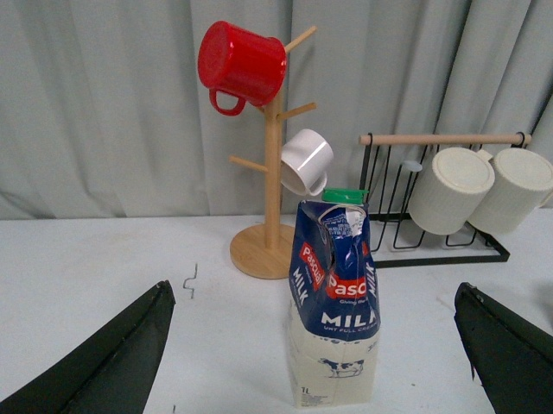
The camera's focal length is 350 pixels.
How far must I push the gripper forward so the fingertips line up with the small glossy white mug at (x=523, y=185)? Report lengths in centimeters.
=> Roughly 29.0 cm.
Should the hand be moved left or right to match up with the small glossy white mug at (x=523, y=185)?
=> Right for the small glossy white mug at (x=523, y=185).
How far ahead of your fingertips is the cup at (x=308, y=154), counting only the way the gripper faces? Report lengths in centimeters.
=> About 35.3 cm, forward only.
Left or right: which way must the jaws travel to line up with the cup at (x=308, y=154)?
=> Right.
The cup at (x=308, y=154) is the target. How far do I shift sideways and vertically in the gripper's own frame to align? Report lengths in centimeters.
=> Go 3.2 cm right and 9.2 cm down.
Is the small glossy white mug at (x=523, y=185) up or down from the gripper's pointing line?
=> Move down.
